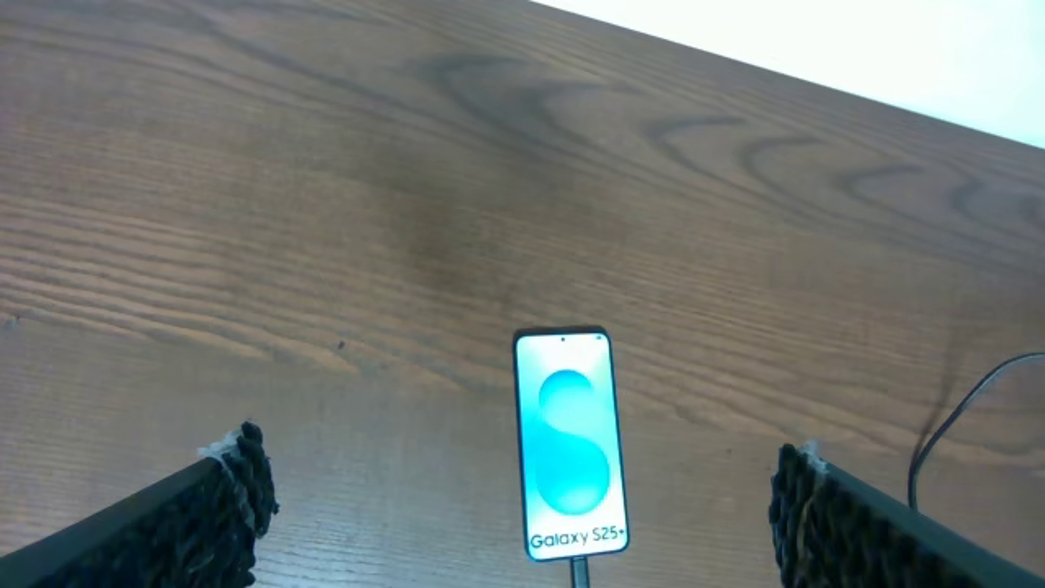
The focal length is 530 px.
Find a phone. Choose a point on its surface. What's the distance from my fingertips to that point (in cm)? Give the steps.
Where the fingertips would meet: at (521, 482), depth ≈ 9.5 cm
Phone: at (572, 463), depth ≈ 38.0 cm
Ahead = object depth - fingertip depth = 38.0 - 9.5 = 28.5 cm
Right of the fingertips ≈ 3.3 cm
Down from the fingertips ≈ 8.7 cm
Total distance = √(ahead² + right² + down²) = √(28.5² + 3.3² + 8.7²) = 30.0 cm
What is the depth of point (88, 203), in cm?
36.1
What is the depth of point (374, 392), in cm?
37.1
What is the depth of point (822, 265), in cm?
47.8
